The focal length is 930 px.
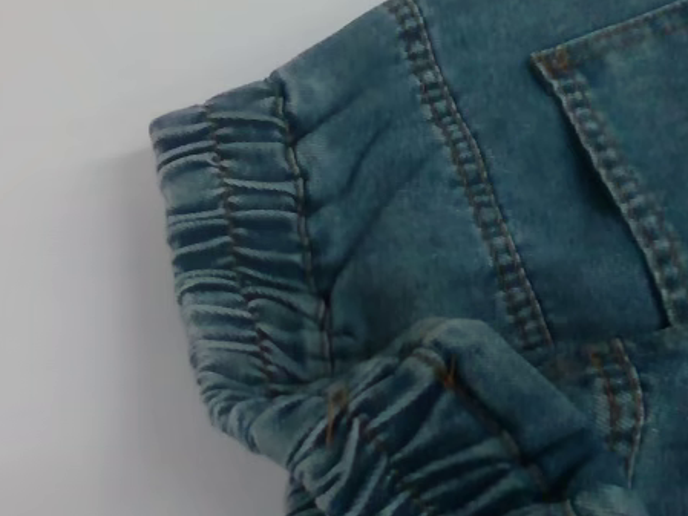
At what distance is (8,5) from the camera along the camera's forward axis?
31.3cm

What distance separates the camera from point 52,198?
0.281 metres

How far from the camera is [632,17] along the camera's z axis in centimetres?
29.5

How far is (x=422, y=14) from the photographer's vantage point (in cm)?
29.2

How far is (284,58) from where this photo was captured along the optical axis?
0.301 meters

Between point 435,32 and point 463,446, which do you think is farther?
point 435,32

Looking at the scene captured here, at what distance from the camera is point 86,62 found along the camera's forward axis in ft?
0.991

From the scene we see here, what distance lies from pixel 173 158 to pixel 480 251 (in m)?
0.092

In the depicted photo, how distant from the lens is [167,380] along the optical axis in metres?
0.257

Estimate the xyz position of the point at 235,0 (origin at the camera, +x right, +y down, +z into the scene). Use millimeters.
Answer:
(-36, -85, 311)

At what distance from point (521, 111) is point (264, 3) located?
0.305 feet

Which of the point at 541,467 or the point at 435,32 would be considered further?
the point at 435,32

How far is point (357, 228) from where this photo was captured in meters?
0.264

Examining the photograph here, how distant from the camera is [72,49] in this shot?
0.999 ft

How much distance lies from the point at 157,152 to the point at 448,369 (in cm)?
10.8

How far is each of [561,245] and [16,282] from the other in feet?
0.511

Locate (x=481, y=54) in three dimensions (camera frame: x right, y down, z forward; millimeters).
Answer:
(42, -62, 289)

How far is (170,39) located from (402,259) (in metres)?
0.112

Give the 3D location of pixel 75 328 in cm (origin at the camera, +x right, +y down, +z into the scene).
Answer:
(-7.6, 2.0, 26.3)

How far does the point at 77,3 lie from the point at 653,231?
0.197 metres

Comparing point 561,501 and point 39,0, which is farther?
point 39,0
